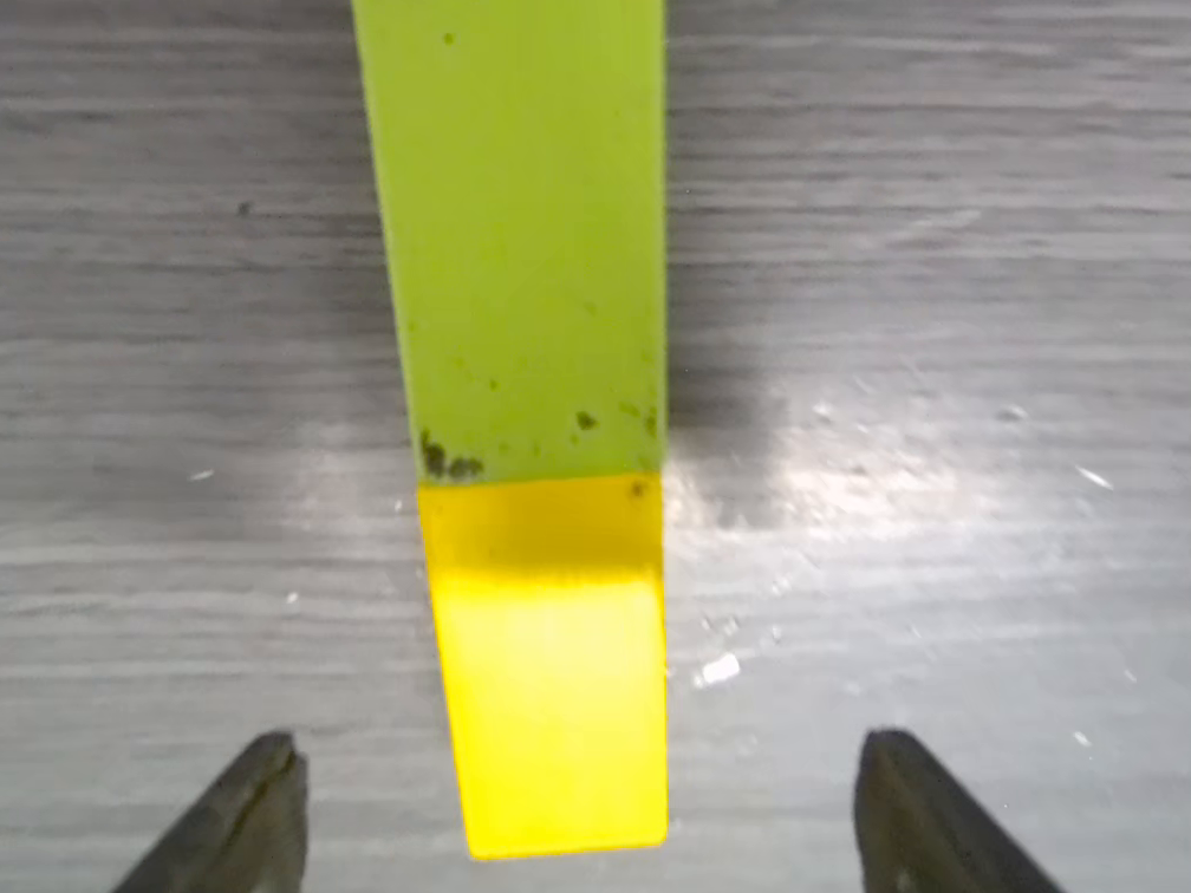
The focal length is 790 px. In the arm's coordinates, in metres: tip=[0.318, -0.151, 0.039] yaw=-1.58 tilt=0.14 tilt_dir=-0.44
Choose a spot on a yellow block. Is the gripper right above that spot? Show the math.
Yellow block: pixel (553, 675)
Going straight down, the gripper lands at: (561, 715)
Gap right in the picture ~ -0.001 m
Gap up in the picture ~ 0.007 m
Picture right, in the arm's axes = (cos(yaw), sin(yaw)) = (cos(-1.58), sin(-1.58)) = (-0.009, -1.000)
Picture up, in the arm's axes = (-sin(yaw), cos(yaw)) = (1.000, -0.009)
Move = gap right * picture right + gap up * picture up = -0.001 * (-0.009, -1.000) + 0.007 * (1.000, -0.009) = (0.007, 0.001) m
Goal = tip + move = (0.318, -0.151) + (0.007, 0.001) = (0.325, -0.150) m
Distance to move = sqrt(0.007**2 + 0.001**2) = 0.007 m
Lined up (within 0.02 m)? 0.007 < 0.02, so yes
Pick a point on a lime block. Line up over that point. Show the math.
Lime block: pixel (518, 170)
Going straight down, the gripper lands at: (561, 715)
Gap right in the picture ~ -0.005 m
Gap up in the picture ~ 0.068 m
Picture right, in the arm's axes = (cos(yaw), sin(yaw)) = (cos(-1.58), sin(-1.58)) = (-0.009, -1.000)
Picture up, in the arm's axes = (-sin(yaw), cos(yaw)) = (1.000, -0.009)
Move = gap right * picture right + gap up * picture up = -0.005 * (-0.009, -1.000) + 0.068 * (1.000, -0.009) = (0.068, 0.004) m
Goal = tip + move = (0.318, -0.151) + (0.068, 0.004) = (0.386, -0.147) m
Distance to move = sqrt(0.068**2 + 0.004**2) = 0.068 m
Lined up before the move (within 0.02 m)? 0.068 >= 0.02, so no
